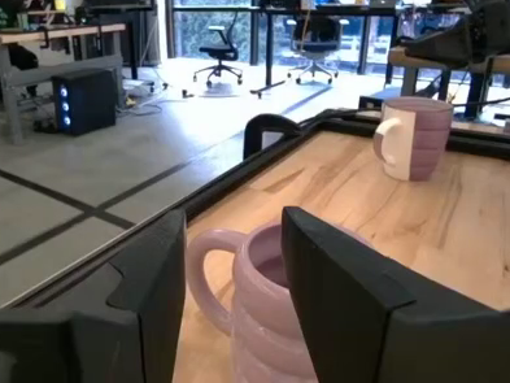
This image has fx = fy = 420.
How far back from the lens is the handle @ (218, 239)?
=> 11.0 inches
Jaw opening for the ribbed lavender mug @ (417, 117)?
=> 3.7 inches
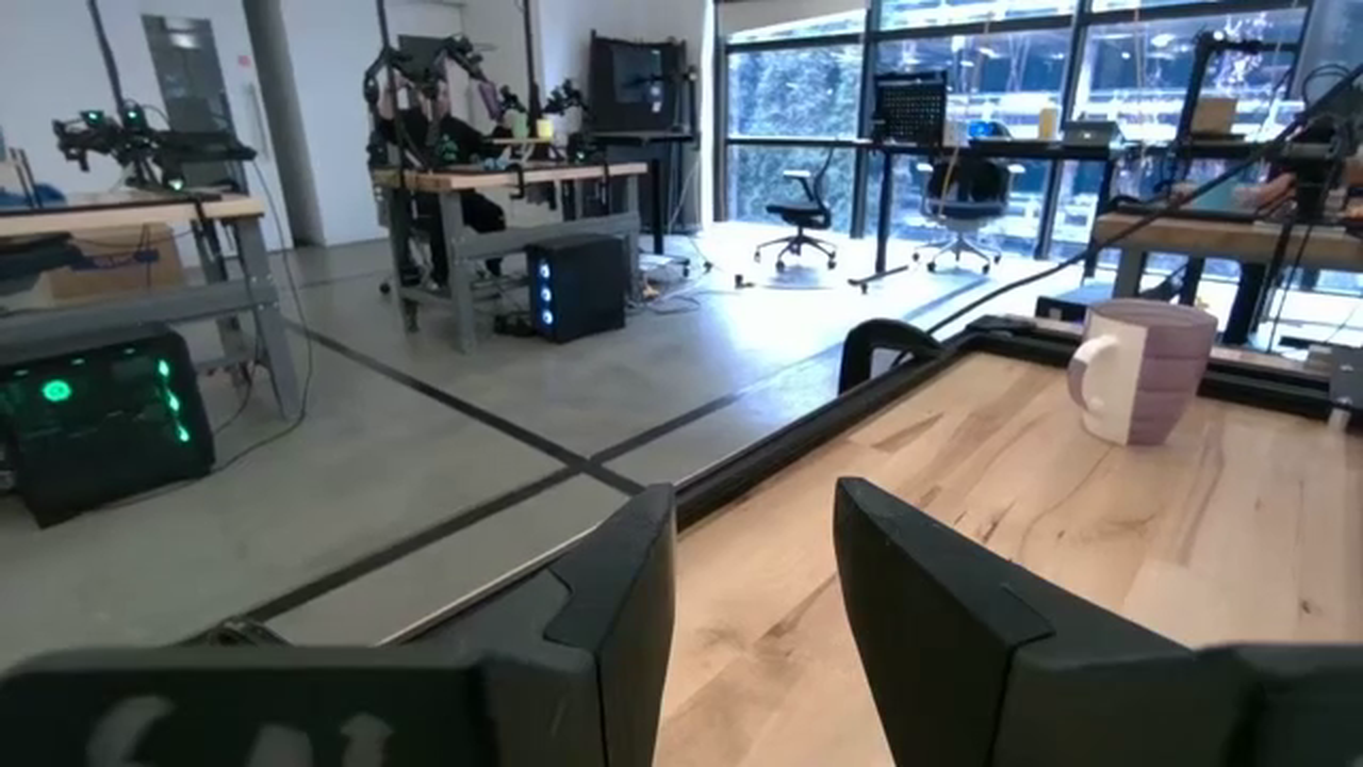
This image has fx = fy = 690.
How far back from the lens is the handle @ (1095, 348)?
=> 20.7 inches
